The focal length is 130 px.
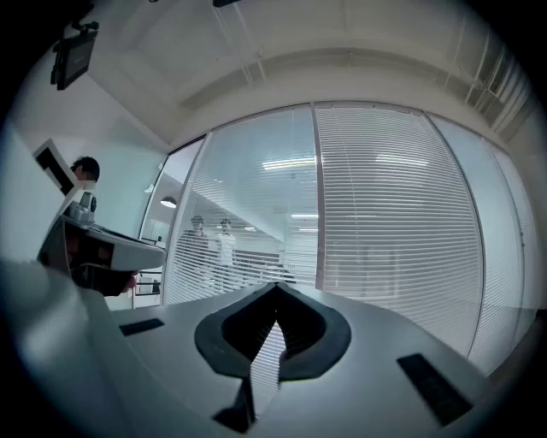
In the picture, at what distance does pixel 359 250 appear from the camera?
43.8 centimetres

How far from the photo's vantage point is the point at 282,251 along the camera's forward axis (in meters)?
0.533

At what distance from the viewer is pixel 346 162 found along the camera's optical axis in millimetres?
541

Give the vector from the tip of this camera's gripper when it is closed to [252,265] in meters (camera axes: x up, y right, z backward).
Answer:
(-0.162, -0.092, -0.446)

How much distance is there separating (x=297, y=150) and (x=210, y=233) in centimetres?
65.0

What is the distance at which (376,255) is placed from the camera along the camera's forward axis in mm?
412

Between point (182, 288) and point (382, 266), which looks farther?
point (182, 288)

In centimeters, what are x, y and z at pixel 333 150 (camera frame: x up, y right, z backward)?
(34.1, 29.9, -57.7)

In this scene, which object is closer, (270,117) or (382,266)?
(382,266)

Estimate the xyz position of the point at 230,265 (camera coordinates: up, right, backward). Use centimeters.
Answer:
(-23.2, -21.4, -58.3)

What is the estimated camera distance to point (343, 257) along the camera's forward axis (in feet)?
1.478

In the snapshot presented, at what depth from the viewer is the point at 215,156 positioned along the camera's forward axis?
2.710 ft

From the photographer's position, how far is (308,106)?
720 millimetres

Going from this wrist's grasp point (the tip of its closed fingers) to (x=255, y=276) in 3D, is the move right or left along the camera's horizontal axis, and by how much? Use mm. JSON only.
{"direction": "left", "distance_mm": 79}

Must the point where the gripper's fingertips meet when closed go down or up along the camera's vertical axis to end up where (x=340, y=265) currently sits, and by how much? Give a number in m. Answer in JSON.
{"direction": "down", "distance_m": 0.130}

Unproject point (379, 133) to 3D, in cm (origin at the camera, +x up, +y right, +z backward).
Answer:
(46.4, 57.8, -52.4)

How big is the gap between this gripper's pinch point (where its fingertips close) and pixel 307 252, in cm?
42.6

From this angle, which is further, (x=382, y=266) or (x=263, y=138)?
(x=263, y=138)

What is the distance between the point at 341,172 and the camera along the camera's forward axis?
538 mm

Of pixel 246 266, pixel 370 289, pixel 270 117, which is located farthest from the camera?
pixel 270 117

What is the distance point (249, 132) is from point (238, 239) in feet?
2.391

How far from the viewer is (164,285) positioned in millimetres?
674

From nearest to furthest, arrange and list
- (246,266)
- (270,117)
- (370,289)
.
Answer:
(370,289) < (246,266) < (270,117)

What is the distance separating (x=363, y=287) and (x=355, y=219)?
26.6 cm

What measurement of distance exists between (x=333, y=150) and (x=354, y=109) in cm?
43.2

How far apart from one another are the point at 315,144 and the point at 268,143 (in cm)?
27.7

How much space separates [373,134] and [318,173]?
1.385ft
